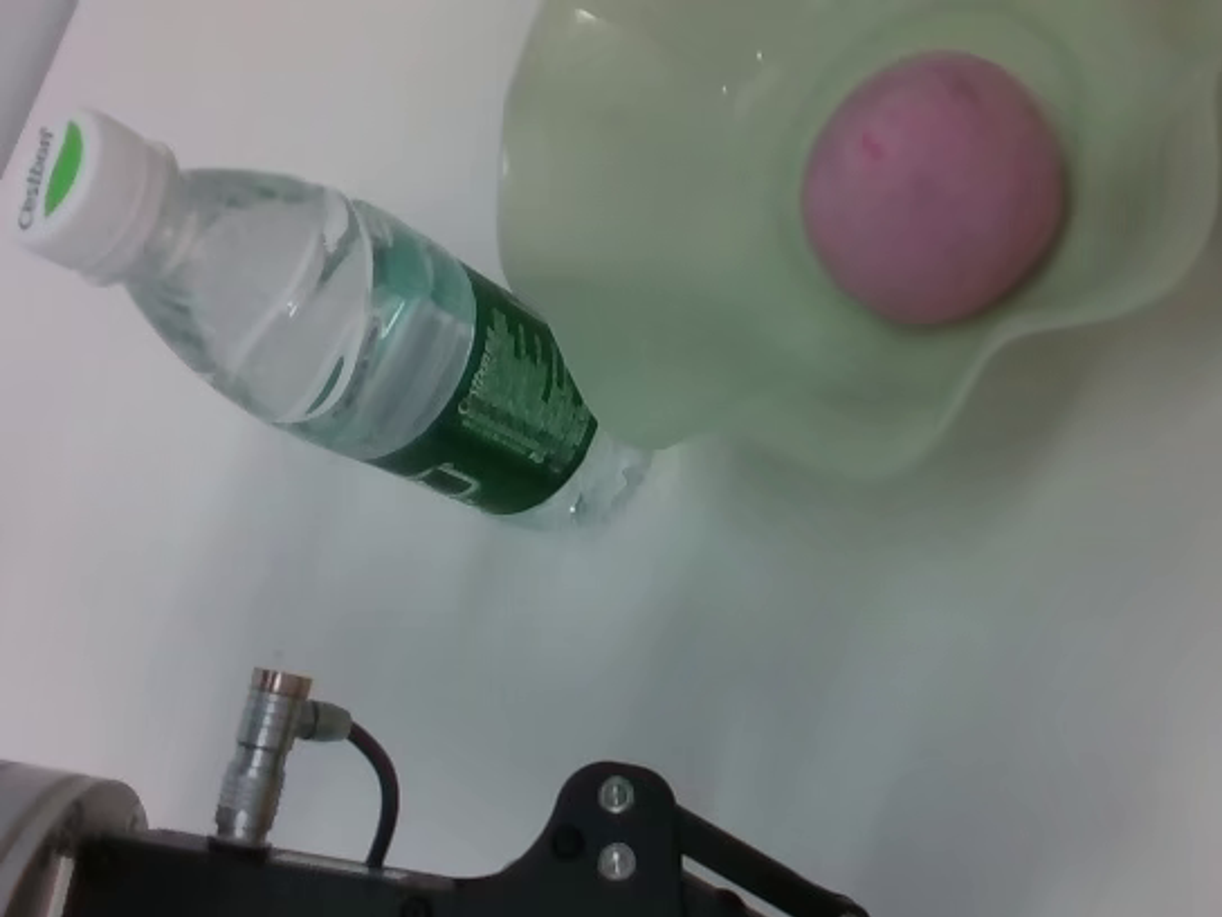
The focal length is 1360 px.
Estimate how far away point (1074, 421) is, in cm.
33.9
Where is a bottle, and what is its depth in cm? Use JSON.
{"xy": [338, 324], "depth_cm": 31.6}
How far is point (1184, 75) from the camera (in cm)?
30.4
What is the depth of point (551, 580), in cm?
41.4
